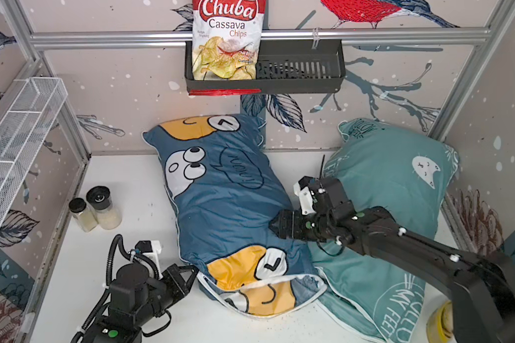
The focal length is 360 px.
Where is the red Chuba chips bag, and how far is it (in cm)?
(230, 13), 84.2 cm
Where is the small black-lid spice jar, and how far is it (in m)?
(77, 206), 0.975 m
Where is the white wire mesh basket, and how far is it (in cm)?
(3, 151), 80.6 cm
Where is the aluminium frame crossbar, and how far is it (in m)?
(458, 38), 0.953 m
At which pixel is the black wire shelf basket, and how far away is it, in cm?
(268, 66), 107.8 cm
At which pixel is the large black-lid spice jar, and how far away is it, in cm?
(98, 197), 97.1 cm
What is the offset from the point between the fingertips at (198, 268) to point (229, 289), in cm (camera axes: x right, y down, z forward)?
6.9, 5.2, 1.7
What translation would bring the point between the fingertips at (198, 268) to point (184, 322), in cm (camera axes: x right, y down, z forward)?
-4.2, 14.7, 6.0
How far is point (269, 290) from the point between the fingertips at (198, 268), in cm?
20.9
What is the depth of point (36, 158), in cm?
80.3
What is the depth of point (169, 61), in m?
1.03
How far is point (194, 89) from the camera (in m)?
0.93
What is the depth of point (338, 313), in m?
0.86
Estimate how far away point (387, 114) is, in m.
1.18
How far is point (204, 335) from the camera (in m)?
0.86
